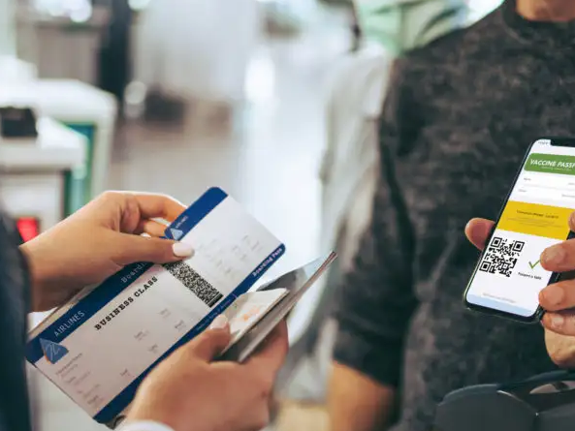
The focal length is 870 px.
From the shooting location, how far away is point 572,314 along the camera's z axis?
0.75m

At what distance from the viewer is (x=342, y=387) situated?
1261 mm

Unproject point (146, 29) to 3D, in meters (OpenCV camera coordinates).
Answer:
(-1.37, -1.83, 8.70)

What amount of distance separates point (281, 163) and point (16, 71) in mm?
2367

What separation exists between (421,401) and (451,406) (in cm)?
29

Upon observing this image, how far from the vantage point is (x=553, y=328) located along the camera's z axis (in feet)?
2.45

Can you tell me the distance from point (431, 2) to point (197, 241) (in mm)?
735

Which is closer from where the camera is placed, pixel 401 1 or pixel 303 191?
pixel 401 1

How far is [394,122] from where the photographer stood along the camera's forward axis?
1.21 meters

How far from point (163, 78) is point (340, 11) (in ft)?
18.5

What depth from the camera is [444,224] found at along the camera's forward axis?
3.60 feet

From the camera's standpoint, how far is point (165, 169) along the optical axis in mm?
6079

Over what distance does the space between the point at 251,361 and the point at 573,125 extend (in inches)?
19.9

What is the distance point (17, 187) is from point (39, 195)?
2.3 inches

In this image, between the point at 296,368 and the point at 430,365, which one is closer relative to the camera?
the point at 430,365

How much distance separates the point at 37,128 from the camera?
8.00ft

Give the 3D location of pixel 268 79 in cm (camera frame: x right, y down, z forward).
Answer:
(-27, -192, 1240)

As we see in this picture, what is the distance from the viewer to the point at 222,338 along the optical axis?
0.66 meters

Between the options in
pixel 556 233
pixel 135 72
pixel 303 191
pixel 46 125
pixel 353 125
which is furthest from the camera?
pixel 135 72

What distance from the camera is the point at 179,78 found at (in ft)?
27.5

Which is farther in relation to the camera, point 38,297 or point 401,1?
point 401,1

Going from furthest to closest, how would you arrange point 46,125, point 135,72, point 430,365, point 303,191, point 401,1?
point 135,72 > point 303,191 > point 46,125 > point 401,1 > point 430,365

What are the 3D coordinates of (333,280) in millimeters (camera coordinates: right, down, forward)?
(116, 164, 2207)
